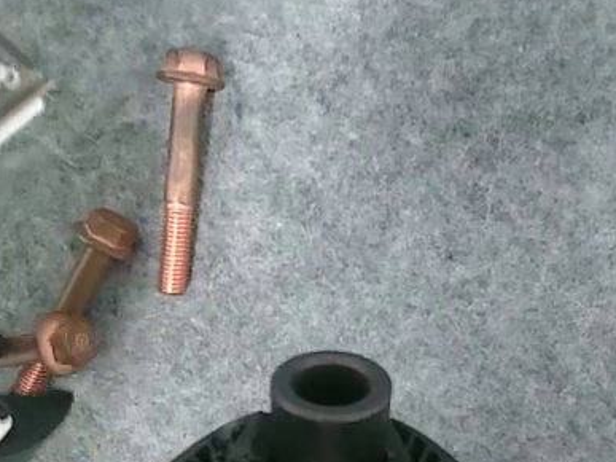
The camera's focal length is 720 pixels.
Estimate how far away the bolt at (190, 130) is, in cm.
22.0
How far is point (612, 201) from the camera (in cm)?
22.1
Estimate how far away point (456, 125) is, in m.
0.224
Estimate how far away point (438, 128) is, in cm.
22.5
